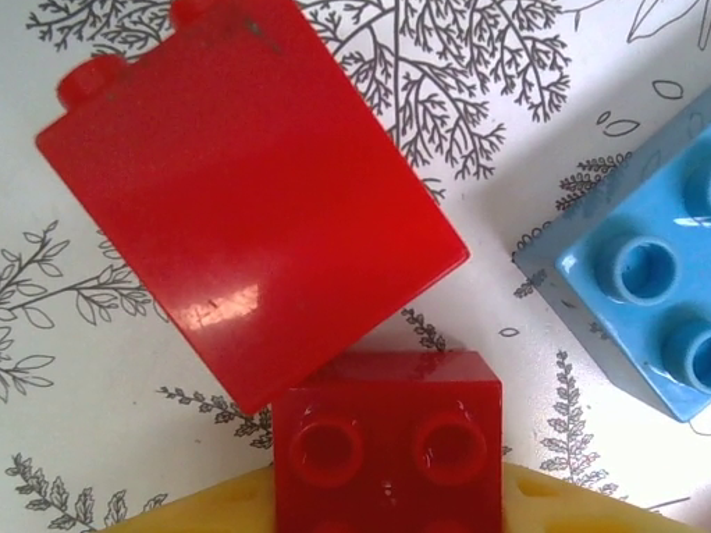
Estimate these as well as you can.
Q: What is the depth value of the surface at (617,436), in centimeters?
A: 9.4cm from the camera.
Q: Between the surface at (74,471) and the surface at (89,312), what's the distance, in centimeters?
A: That's roughly 2.8cm.
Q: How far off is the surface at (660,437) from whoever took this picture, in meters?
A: It's about 0.094m away.
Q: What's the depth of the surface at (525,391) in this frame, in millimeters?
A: It's roughly 93mm from the lens.
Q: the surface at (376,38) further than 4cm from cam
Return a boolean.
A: true
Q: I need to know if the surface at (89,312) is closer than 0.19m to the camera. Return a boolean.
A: true
